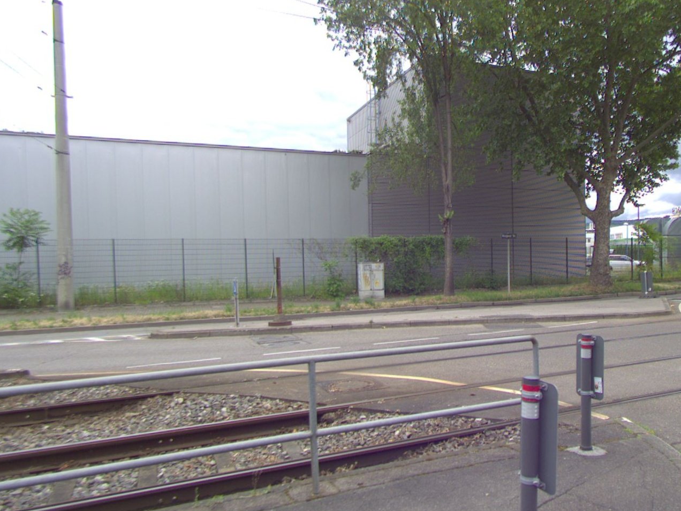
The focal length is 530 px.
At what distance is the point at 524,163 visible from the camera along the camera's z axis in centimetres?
2573

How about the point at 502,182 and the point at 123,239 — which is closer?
the point at 123,239

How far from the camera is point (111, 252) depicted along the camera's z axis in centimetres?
2495

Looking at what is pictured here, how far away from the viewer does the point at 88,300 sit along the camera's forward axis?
21.9m

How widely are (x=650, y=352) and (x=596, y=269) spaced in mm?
18370

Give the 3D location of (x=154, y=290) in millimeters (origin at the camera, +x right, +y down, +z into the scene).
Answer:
(-7685, 1401, 23220)

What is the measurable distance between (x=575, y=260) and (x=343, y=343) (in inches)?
1027

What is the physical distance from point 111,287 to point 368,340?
698 inches

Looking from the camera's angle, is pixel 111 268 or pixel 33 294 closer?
pixel 33 294

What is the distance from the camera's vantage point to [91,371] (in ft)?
28.6

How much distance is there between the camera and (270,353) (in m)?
9.74

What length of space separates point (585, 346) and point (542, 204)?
2433 centimetres

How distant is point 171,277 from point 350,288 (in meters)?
8.29

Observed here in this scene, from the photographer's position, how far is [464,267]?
2643 centimetres

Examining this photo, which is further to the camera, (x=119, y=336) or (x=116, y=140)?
(x=116, y=140)

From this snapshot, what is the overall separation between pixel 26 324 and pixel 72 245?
7931mm

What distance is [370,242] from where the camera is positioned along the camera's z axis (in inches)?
976

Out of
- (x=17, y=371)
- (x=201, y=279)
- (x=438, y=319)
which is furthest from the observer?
(x=201, y=279)

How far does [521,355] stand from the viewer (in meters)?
8.36

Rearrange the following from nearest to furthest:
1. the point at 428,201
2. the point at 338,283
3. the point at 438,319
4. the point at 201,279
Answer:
the point at 438,319 → the point at 338,283 → the point at 201,279 → the point at 428,201

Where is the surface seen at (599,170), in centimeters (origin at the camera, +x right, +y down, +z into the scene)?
(1430, -455, 2806)

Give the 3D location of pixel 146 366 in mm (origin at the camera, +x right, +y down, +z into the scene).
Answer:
(-3100, 1731, 8941)

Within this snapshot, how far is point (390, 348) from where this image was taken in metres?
9.45
